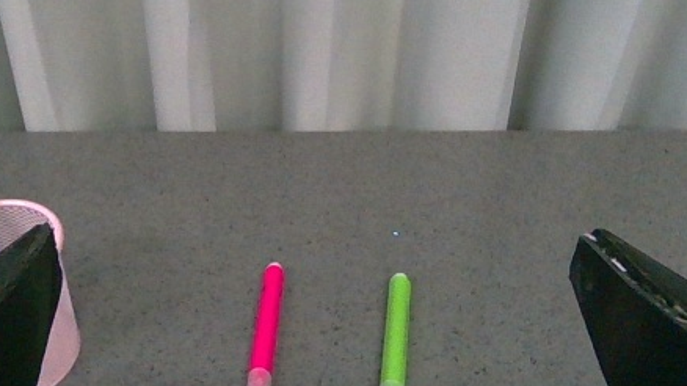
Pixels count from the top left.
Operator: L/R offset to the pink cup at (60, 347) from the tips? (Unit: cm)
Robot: 13.2 centimetres to the left
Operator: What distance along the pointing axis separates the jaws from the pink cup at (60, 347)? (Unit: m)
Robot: ~0.189 metres
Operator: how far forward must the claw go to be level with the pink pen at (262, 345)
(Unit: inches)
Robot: ~8.0 inches
